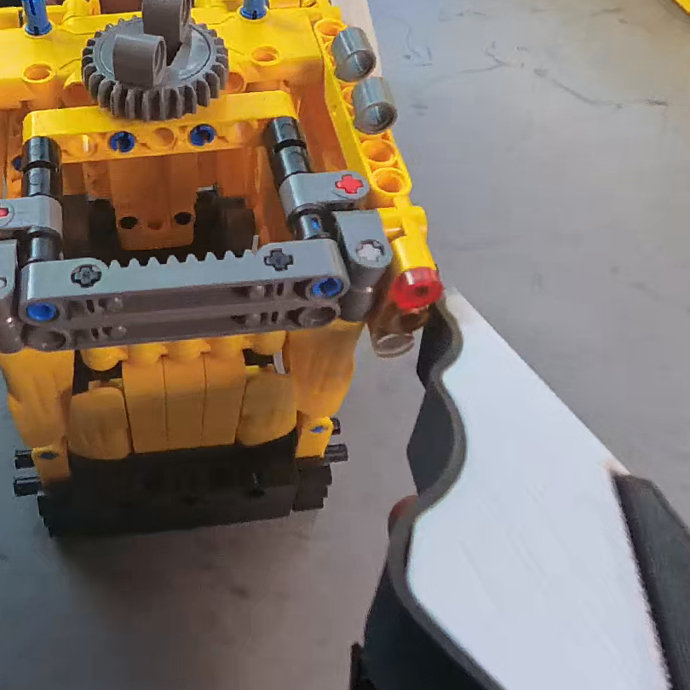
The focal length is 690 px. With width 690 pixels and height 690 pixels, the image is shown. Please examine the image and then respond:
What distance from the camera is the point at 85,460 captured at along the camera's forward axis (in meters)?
0.15

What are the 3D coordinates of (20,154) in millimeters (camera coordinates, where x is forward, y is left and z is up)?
(131, 68, 40)

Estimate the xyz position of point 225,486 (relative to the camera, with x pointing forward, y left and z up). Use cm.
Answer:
(16.6, 3.1, -3.5)

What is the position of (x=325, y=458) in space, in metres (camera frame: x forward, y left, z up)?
(0.178, 0.007, -0.029)

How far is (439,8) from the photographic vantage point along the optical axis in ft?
1.12

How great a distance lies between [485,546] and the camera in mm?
82

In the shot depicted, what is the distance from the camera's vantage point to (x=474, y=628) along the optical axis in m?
0.07

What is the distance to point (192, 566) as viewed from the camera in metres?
0.18

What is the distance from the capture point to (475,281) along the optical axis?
0.822 ft

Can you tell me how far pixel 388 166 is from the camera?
0.436ft

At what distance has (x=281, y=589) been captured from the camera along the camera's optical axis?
180 millimetres

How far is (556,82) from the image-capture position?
0.32m
